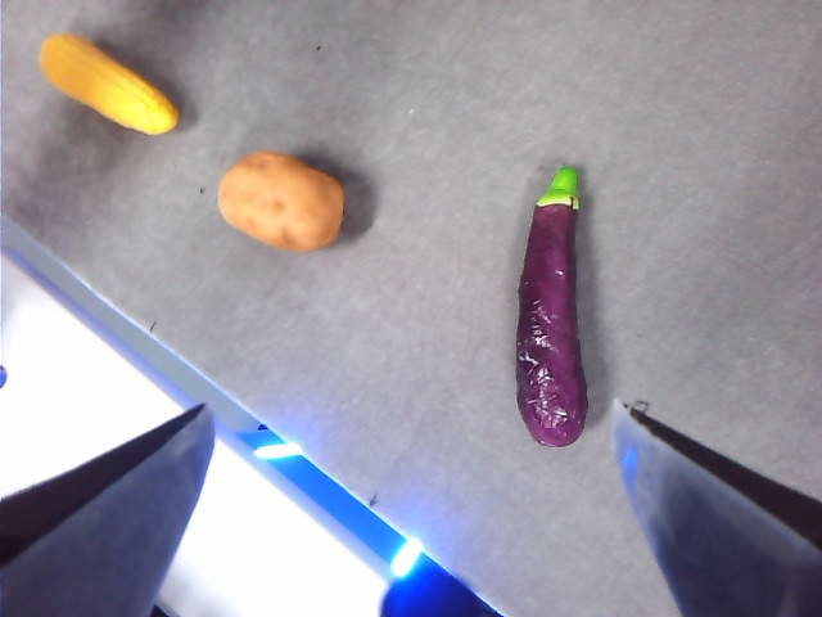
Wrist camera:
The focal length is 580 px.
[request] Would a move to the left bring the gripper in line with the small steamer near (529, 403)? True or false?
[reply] I don't see any small steamer in this image.
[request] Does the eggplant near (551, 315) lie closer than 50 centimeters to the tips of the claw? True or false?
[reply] true
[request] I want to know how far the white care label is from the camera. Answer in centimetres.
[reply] I don't see the white care label anywhere in the frame.
